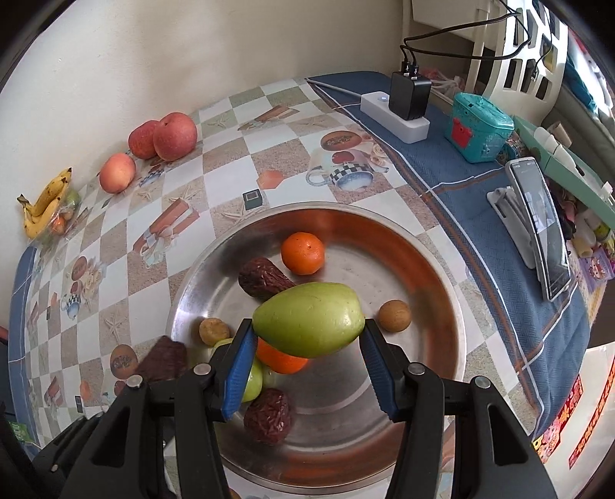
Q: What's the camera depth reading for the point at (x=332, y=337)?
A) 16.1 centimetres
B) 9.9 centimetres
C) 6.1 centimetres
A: B
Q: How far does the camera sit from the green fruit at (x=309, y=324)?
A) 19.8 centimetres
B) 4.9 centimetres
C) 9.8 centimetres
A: C
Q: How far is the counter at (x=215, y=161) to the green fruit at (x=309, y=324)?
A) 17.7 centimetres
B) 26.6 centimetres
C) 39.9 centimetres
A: B
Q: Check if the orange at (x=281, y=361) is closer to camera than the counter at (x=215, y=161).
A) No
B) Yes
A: B
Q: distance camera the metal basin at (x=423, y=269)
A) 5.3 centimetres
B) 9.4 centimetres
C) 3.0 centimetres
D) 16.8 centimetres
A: D
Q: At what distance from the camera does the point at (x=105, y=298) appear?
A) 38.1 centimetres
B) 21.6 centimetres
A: B
